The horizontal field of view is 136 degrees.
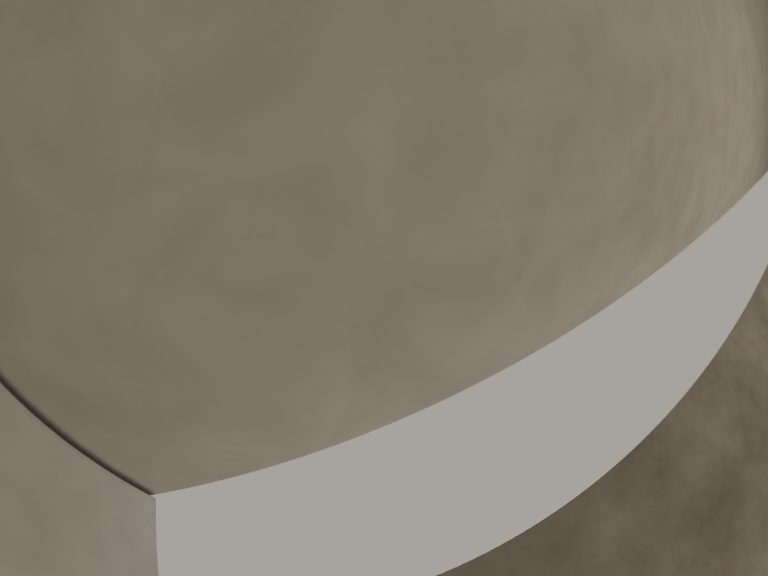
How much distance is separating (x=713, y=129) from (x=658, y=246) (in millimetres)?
892

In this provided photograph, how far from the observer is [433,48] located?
525 millimetres

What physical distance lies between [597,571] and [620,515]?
21.2cm

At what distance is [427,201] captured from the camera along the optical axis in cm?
72.5

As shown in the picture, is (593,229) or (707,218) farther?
(707,218)

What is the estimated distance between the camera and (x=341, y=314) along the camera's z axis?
82.1cm

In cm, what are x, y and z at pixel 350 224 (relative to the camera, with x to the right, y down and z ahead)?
(-7.3, -13.9, 69.3)

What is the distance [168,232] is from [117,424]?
2.473 ft

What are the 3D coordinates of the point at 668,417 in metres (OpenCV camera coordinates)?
(1.156, 0.526, 0.873)

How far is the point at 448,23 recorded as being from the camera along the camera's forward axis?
0.499 metres

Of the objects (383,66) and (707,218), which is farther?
(707,218)

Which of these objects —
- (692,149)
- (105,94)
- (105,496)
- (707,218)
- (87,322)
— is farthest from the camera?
(707,218)

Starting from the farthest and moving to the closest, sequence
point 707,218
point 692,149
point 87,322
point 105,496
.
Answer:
1. point 707,218
2. point 692,149
3. point 105,496
4. point 87,322

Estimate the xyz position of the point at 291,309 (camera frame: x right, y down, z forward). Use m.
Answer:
(-0.224, 0.052, 0.760)

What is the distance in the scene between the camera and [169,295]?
2.036ft

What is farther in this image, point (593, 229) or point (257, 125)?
point (593, 229)

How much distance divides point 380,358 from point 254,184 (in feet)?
2.041

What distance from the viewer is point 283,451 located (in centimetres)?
109.1

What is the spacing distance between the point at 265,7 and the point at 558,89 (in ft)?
2.374

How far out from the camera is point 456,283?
90.2cm

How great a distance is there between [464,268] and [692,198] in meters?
1.749

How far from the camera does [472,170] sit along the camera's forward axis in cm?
71.8

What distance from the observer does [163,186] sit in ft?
1.638
